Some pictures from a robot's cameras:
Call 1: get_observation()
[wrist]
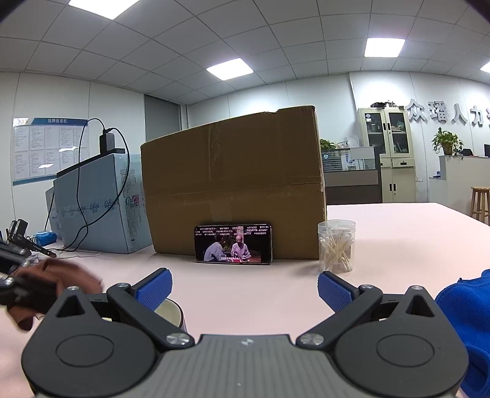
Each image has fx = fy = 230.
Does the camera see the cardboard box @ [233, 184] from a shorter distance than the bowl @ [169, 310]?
no

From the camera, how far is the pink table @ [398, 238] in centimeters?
44.6

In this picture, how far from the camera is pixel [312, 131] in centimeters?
37.3

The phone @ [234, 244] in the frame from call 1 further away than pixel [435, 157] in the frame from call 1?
no

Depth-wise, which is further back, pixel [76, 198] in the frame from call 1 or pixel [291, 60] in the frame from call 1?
pixel [291, 60] in the frame from call 1

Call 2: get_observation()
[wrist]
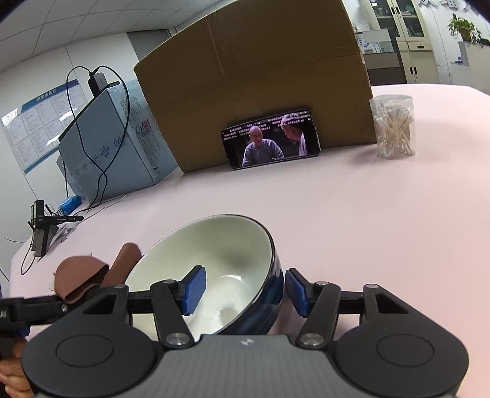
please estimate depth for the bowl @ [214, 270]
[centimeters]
17.4

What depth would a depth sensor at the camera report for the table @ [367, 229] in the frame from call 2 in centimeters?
18.3

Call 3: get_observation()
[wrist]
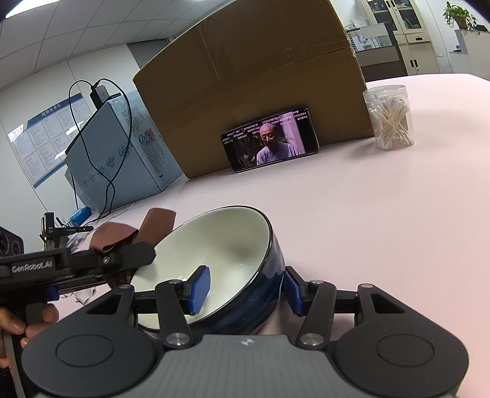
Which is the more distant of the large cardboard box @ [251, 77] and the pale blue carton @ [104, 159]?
pale blue carton

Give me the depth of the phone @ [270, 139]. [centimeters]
36.0

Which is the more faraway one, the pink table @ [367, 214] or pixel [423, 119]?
pixel [423, 119]

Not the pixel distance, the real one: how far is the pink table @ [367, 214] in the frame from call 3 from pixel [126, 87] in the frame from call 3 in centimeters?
391.0

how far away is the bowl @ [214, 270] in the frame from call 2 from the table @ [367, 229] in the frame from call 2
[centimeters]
13.6

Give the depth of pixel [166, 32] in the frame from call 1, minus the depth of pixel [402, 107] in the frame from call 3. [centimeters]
163.4

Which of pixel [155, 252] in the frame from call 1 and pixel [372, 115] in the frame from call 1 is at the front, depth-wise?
pixel [155, 252] in the frame from call 1

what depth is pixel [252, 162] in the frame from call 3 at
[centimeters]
39.3

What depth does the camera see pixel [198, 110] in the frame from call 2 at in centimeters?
39.1

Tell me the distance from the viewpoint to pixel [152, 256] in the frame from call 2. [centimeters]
16.3

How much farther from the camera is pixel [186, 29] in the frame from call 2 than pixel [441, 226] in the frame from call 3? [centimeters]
16.0

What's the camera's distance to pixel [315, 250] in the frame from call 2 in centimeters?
19.0

